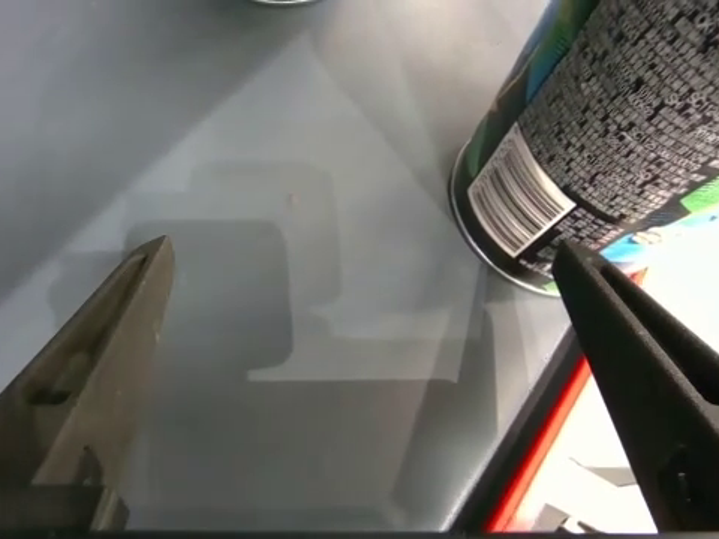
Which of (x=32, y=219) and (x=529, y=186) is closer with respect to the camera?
(x=529, y=186)

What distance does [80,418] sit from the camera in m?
0.073

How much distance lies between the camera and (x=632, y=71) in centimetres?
9.1

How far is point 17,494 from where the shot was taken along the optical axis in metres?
0.060

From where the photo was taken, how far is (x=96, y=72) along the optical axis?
17.0 cm

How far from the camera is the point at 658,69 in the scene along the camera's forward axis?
87 mm

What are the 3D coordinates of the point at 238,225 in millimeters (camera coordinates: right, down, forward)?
(-38, -14, 153)

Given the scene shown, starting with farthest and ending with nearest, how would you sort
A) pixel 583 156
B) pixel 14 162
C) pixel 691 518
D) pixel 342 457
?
pixel 14 162, pixel 342 457, pixel 583 156, pixel 691 518

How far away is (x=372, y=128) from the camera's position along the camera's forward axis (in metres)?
0.173

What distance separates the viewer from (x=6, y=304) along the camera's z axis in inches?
5.35

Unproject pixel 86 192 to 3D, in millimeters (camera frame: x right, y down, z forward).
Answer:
(-88, -25, 152)

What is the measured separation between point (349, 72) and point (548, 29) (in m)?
0.087

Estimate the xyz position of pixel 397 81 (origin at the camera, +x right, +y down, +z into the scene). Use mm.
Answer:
(14, -69, 182)

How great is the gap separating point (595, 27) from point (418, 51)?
103 mm

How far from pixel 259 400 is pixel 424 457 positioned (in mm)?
48

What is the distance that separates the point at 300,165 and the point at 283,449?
0.297 feet

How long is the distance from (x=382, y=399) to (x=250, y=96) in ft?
0.373

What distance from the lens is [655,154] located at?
96 mm

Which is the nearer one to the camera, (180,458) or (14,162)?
(180,458)

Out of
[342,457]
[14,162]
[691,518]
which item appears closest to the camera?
[691,518]

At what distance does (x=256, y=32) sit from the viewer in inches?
7.27

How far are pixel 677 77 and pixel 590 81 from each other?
1.7 centimetres
